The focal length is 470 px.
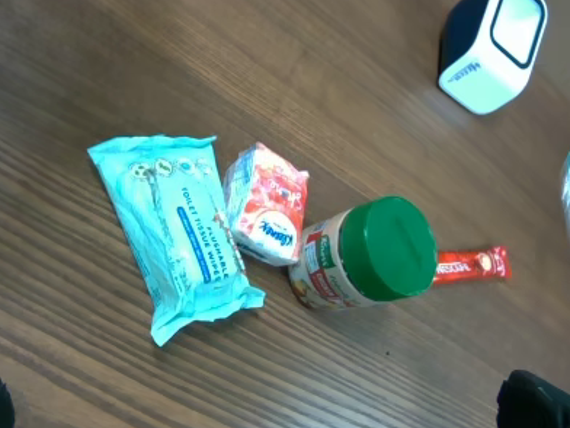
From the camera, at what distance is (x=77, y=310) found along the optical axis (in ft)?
0.850

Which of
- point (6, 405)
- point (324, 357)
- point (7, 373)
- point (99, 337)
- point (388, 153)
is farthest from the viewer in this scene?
point (388, 153)

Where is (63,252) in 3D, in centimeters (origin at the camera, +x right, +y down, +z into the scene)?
(-12.8, 2.2, 26.4)

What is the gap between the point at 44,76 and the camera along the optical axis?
0.941 feet

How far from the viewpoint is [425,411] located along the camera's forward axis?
39.1 cm

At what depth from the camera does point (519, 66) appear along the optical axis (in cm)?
52.3

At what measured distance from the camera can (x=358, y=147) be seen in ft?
1.431

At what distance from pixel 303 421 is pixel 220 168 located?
0.188 m

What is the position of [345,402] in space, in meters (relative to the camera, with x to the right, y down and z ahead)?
(0.044, 0.140, 0.347)

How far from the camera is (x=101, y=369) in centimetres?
25.8

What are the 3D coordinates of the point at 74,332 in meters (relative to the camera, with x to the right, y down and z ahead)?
(-0.118, 0.067, 0.255)

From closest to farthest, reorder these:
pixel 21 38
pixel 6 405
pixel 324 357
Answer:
pixel 6 405 → pixel 21 38 → pixel 324 357

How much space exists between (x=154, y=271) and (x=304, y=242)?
4.28 inches

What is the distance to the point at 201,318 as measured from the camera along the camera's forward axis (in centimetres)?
26.9

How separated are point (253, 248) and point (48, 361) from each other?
14.0 centimetres

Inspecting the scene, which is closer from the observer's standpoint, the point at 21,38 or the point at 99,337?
the point at 99,337

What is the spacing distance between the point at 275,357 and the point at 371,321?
98mm

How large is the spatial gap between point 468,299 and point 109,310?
34.5 centimetres

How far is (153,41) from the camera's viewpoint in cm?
34.1

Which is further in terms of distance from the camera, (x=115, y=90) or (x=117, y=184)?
(x=115, y=90)

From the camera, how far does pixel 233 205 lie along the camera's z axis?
0.313 m

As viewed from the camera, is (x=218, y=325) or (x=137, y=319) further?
(x=218, y=325)

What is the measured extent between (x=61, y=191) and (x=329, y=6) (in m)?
0.325
